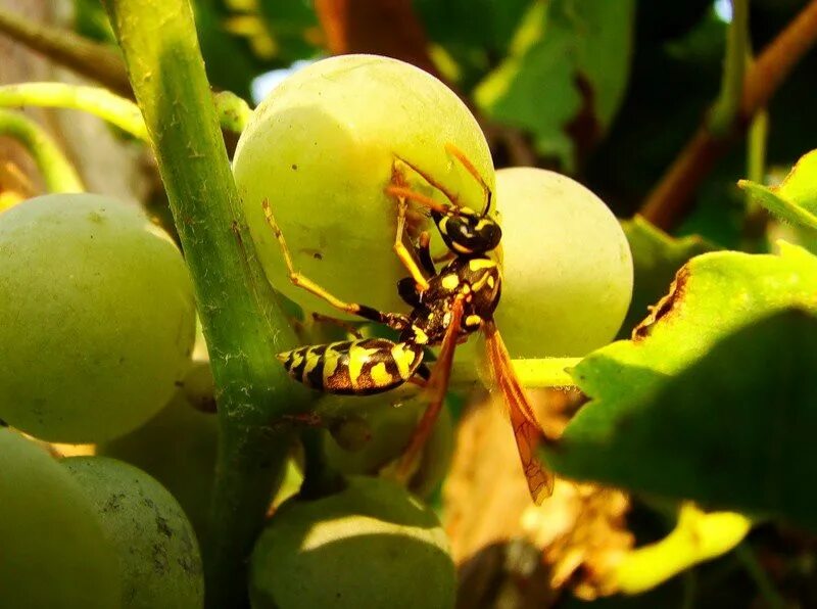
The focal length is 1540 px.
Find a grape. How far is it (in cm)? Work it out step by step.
Position in the image: (349, 172)
Edges: (274, 284), (419, 69)
Size in pixels = √((419 - 274)² + (284 - 69)²) = 259 px
Physical size ≈ 1.4 cm
Depth = focal length × physical size / size in pixels = 1540 × 1.4 / 259 = 8.3 cm
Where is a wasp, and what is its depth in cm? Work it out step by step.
Position in the image: (428, 319)
Edges: (397, 156), (535, 500)
Size in pixels = √((535 - 397)² + (500 - 156)²) = 371 px
Physical size ≈ 2.2 cm
Depth = focal length × physical size / size in pixels = 1540 × 2.2 / 371 = 9.1 cm
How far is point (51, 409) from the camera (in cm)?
8.8
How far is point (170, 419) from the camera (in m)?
0.097
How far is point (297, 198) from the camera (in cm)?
8.3
